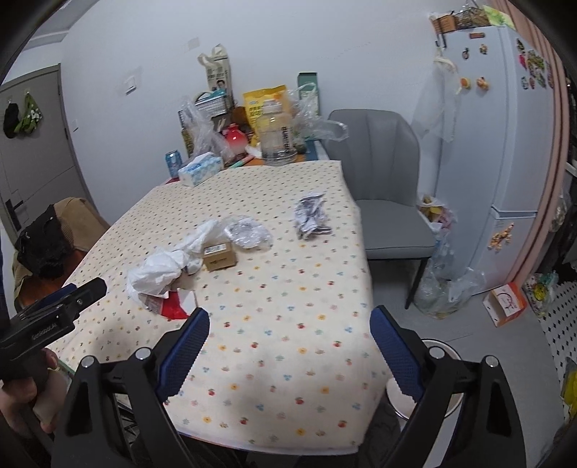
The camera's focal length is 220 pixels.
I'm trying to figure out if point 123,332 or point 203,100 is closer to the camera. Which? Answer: Point 123,332.
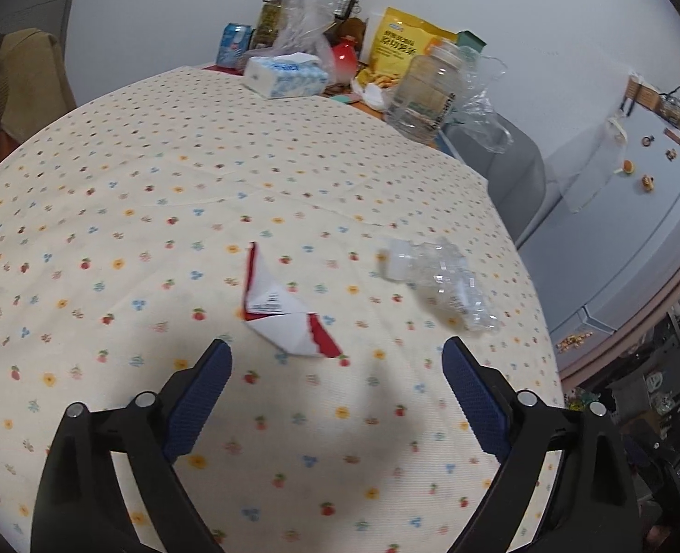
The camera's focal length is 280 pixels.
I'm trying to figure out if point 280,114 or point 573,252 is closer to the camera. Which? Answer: Point 280,114.
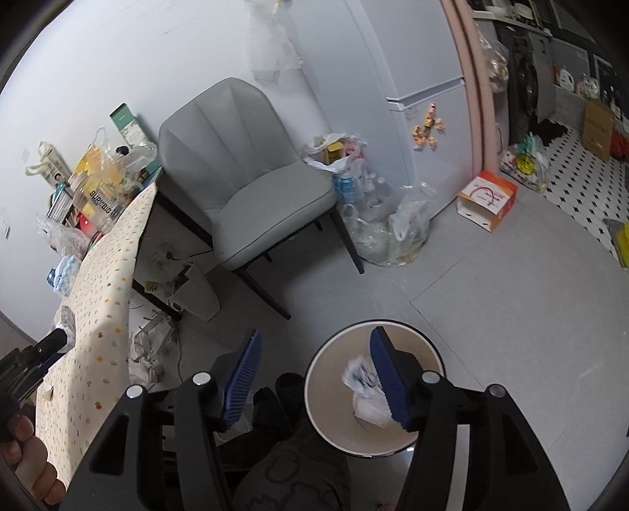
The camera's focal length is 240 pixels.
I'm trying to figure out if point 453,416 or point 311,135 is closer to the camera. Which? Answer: Point 453,416.
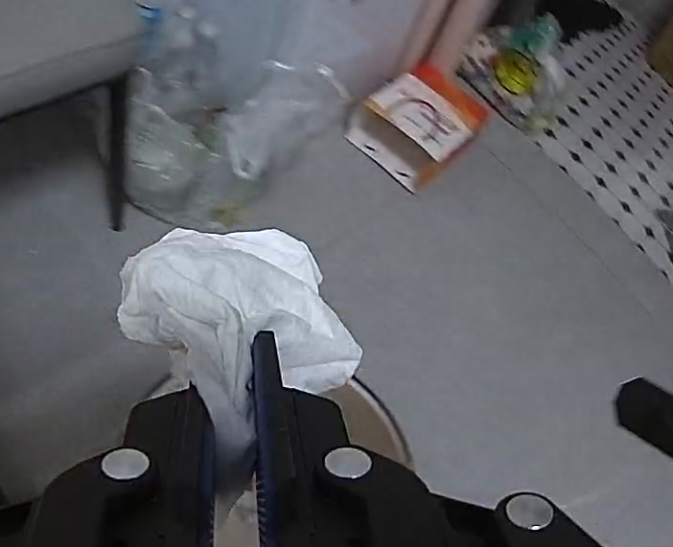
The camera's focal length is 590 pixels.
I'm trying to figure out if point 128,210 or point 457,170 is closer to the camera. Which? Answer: Point 128,210.
